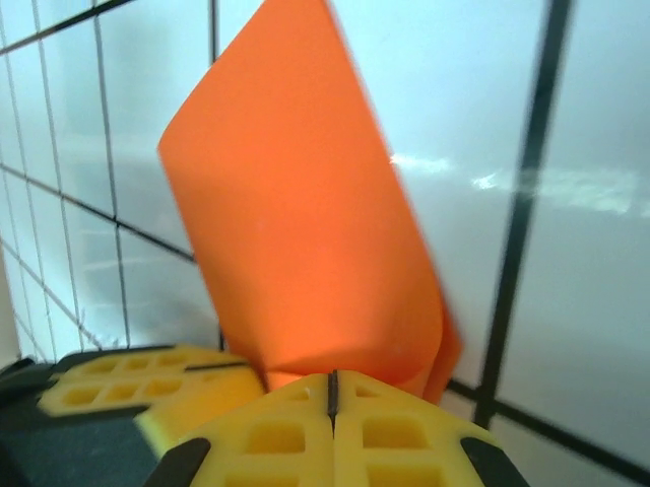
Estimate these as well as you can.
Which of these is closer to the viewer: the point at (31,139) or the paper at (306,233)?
paper at (306,233)
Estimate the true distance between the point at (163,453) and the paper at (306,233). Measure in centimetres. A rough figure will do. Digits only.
7
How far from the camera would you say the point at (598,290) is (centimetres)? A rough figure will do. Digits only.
7
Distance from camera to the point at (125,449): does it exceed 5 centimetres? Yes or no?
Yes
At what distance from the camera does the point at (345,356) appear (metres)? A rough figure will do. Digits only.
0.11
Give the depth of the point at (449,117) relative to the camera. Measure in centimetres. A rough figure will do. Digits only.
8
